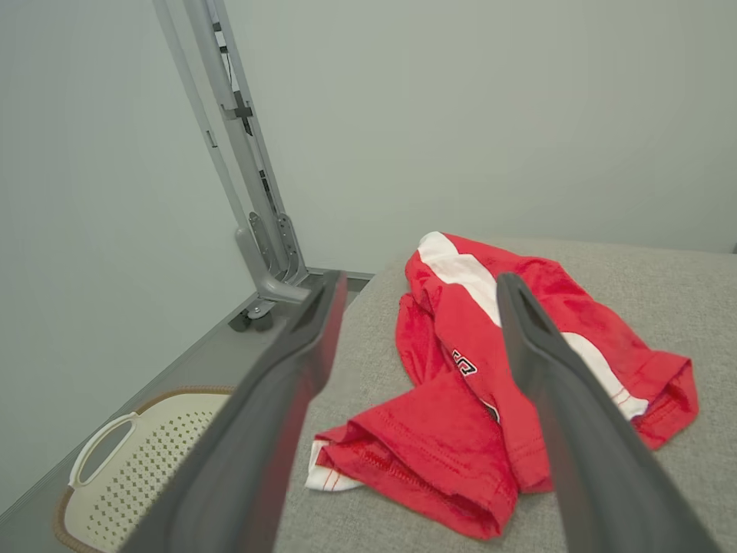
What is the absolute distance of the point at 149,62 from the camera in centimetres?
69.4

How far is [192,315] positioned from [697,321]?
0.843 meters

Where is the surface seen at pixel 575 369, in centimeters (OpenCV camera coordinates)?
(4.0, 1.8, 7.0)

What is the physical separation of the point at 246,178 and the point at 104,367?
1.600 feet

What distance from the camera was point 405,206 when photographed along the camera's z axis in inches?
32.57

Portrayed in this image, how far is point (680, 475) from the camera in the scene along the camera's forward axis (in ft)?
0.619

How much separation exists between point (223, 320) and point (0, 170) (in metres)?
0.470

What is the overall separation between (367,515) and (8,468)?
2.080 feet

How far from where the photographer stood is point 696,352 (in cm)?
24.6

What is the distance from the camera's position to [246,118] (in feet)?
2.870

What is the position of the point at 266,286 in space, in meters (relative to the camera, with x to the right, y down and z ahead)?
(-0.249, 0.022, 0.958)

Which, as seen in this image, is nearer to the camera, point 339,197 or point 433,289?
point 433,289

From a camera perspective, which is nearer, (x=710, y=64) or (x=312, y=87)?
(x=710, y=64)

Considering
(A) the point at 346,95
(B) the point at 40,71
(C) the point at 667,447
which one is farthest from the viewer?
(A) the point at 346,95

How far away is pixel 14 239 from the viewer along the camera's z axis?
0.559 metres

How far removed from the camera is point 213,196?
2.792 ft

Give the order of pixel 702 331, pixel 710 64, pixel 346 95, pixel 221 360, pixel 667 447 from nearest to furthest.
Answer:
pixel 667 447
pixel 702 331
pixel 710 64
pixel 346 95
pixel 221 360

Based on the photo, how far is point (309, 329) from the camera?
0.281ft

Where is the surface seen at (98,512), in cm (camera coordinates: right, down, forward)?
(-36.1, 31.7, 53.2)

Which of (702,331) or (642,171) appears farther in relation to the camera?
(642,171)

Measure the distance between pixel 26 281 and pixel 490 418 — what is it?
670 millimetres

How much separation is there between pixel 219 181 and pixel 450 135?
0.514 m

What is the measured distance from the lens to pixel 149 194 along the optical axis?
0.724 meters
